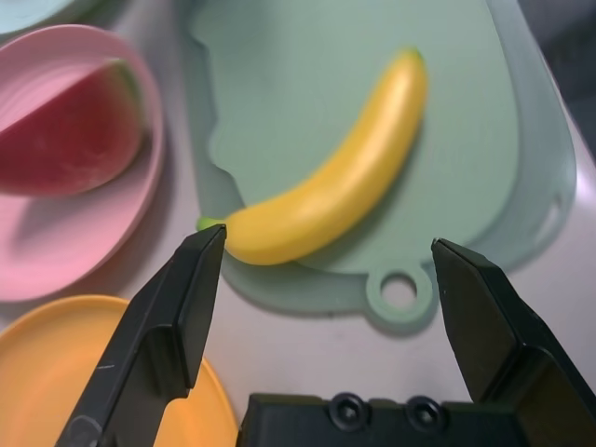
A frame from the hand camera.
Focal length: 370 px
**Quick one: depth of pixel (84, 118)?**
Pixel (84, 118) sits about 8.5 inches away.

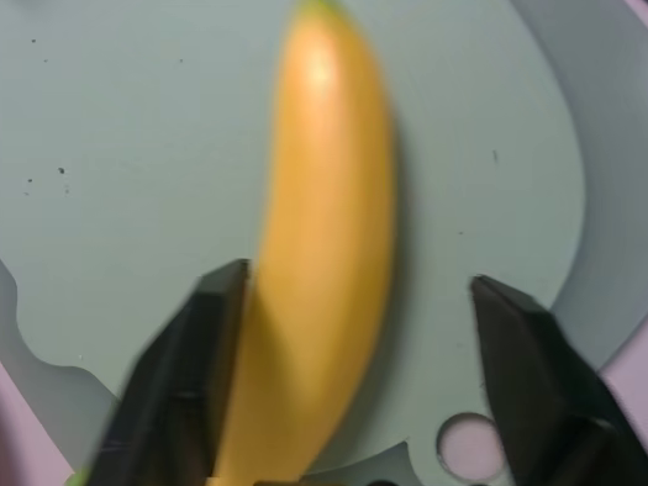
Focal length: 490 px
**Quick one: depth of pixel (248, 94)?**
Pixel (248, 94) sits about 6.1 inches away.

